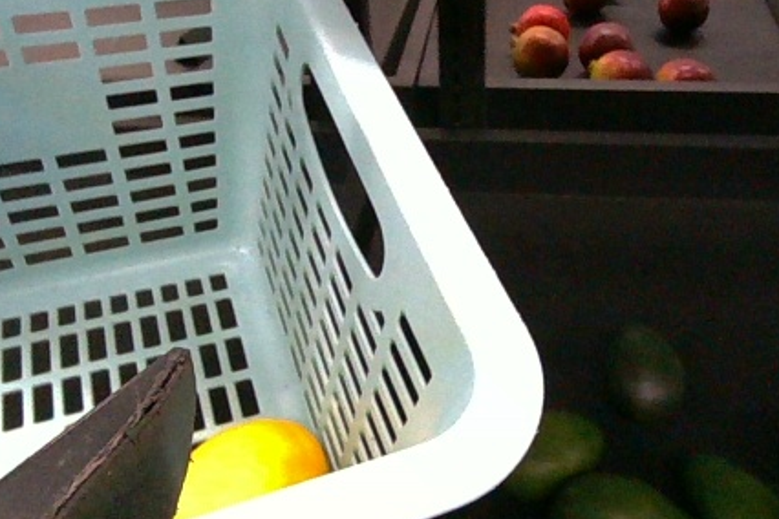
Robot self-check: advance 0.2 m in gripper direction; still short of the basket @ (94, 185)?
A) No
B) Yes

B

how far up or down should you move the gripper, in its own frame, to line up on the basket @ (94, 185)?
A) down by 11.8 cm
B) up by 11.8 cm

A

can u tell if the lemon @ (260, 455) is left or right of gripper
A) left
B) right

A

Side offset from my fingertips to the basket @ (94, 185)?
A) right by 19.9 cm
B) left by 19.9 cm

B

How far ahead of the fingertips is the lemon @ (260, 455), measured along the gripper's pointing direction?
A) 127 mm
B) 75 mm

A

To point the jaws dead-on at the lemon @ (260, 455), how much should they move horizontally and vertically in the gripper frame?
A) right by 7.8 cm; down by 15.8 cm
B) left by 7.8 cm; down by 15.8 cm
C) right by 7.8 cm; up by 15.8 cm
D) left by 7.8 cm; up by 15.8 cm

B

